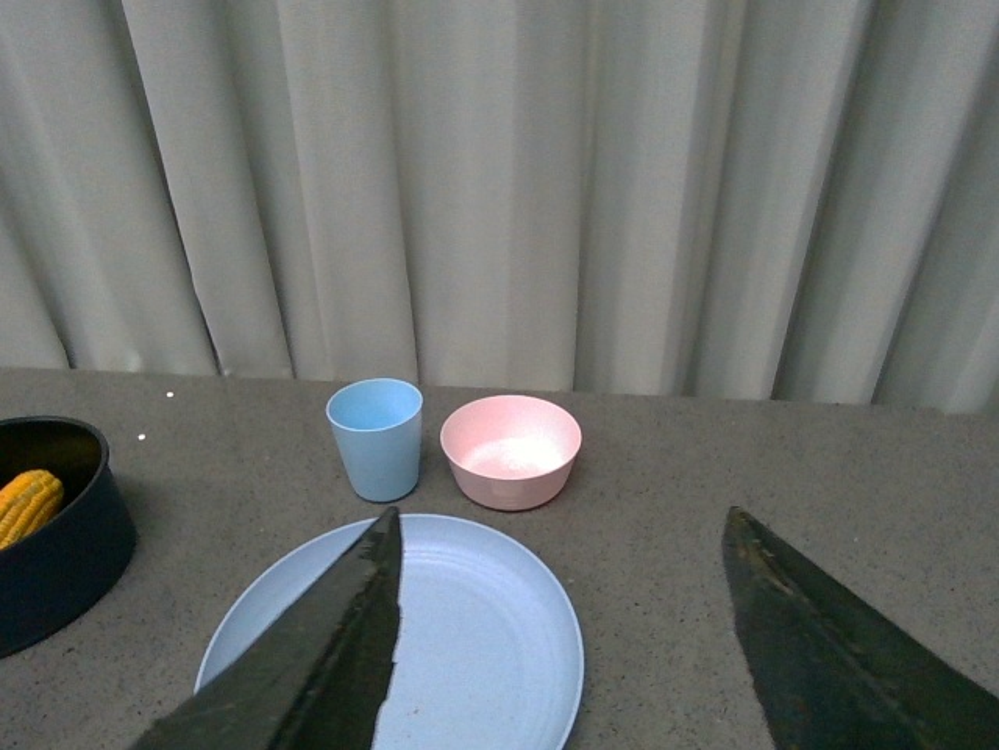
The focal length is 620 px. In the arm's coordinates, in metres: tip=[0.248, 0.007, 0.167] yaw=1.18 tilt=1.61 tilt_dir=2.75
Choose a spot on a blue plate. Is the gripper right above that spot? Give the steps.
Blue plate: pixel (487, 675)
Spot straight below the gripper: below the image
Gap right in the image ≈ -0.024 m
Gap up in the image ≈ 0.175 m
Image right, in the arm's axes = (cos(yaw), sin(yaw)) = (cos(1.18), sin(1.18)) = (0.381, 0.925)
Image up, in the arm's axes = (-sin(yaw), cos(yaw)) = (-0.925, 0.381)
Move = gap right × image right + gap up × image up = -0.024 × (0.381, 0.925) + 0.175 × (-0.925, 0.381) = (-0.171, 0.044) m
New position = tip + move = (0.248, 0.007) + (-0.171, 0.044) = (0.077, 0.051) m
Distance to move = √((-0.171)² + 0.044²) = 0.177 m
Lined up (within 0.02 m)? 0.177 ≥ 0.02, so no
